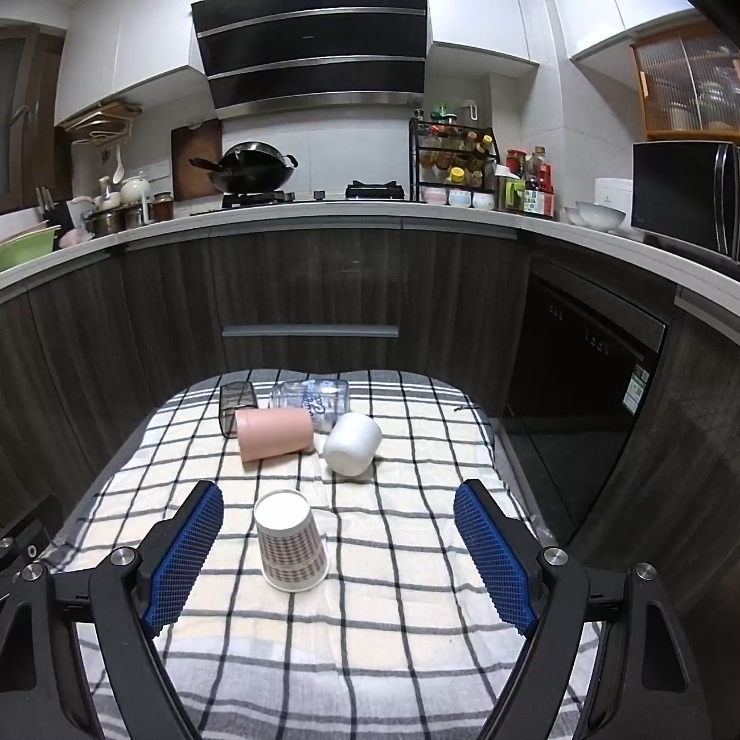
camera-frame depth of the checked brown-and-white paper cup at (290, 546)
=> 0.284 meters
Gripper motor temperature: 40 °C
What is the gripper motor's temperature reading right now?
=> The gripper motor temperature reads 40 °C.
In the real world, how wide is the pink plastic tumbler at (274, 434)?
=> 0.069 meters
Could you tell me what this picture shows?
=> A gripper with two blue-padded fingers faces a checked cloth holding several cups, with a kitchen counter, stove and dark cabinets behind.
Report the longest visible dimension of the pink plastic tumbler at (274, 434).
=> 0.107 meters
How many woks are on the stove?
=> Just one.
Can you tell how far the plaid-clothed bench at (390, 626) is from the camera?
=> 0.273 meters
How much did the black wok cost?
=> I can't tell from a photo.
